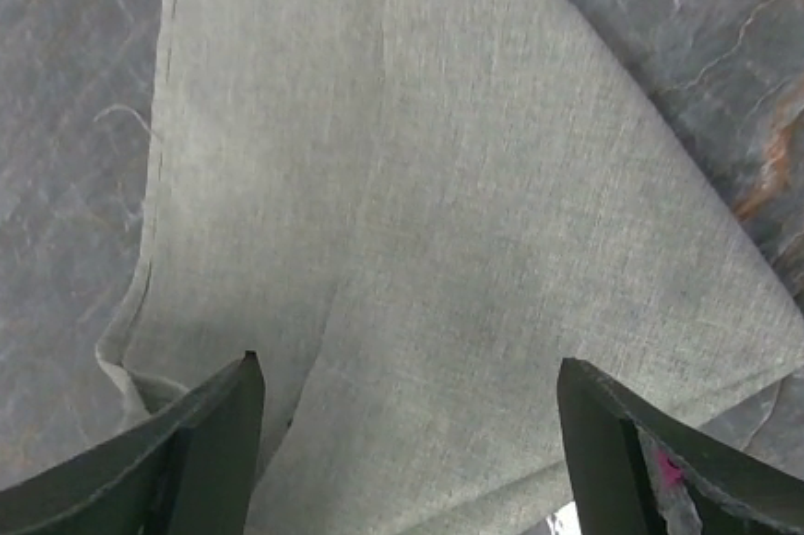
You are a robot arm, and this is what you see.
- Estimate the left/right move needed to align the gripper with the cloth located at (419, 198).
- right by 0.3 cm
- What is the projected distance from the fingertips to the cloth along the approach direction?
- 13.6 cm
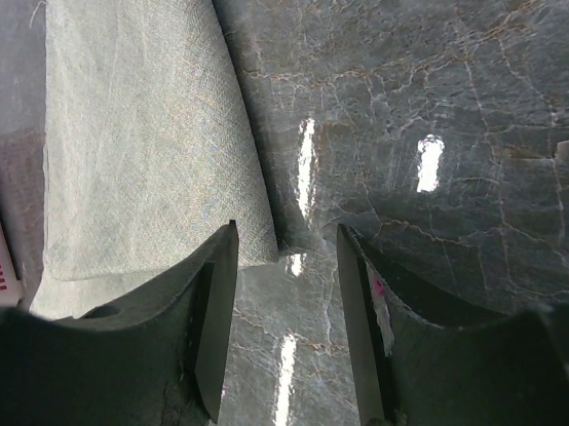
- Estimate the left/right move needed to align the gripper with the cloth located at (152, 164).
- left by 7.7 cm
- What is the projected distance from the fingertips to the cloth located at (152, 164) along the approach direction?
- 7.4 cm
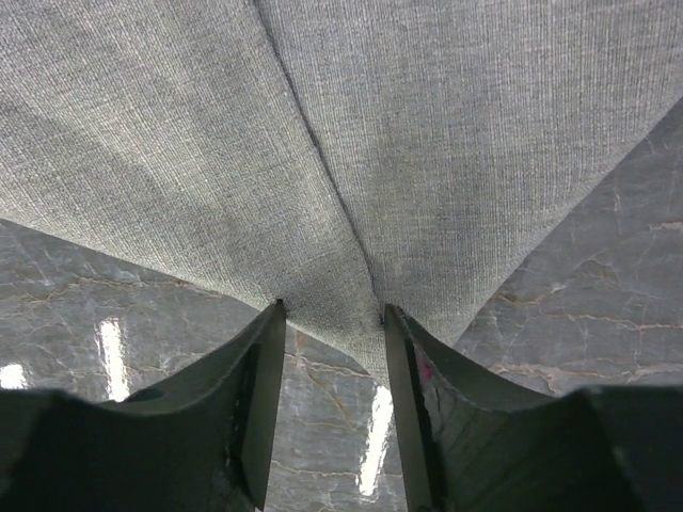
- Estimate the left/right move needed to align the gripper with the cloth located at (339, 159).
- right by 0.2 cm
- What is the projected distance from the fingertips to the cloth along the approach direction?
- 3.8 cm
